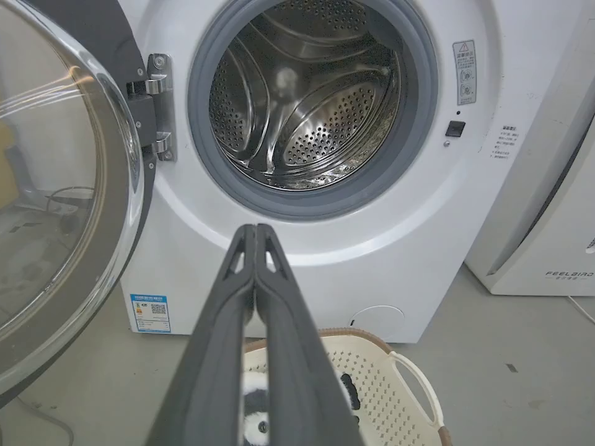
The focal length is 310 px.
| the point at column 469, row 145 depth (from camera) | 18.0 inches |
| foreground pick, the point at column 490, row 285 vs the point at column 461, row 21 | the point at column 461, row 21 |
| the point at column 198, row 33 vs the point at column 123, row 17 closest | the point at column 123, row 17 |
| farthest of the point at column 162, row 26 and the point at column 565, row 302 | the point at column 565, row 302 |
